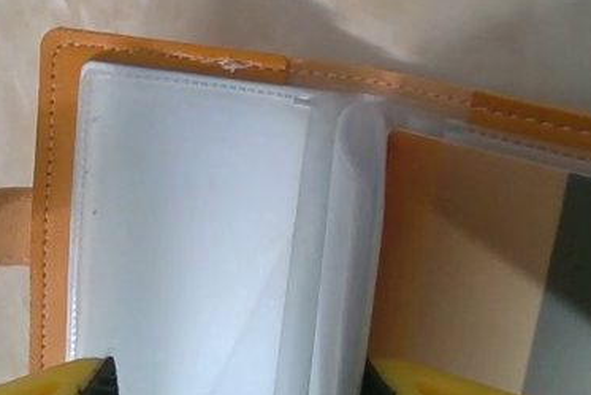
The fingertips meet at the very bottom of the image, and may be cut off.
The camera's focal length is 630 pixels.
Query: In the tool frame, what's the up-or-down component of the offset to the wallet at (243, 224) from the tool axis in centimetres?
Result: up 0.3
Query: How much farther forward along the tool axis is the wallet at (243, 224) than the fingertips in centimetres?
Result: 4.2
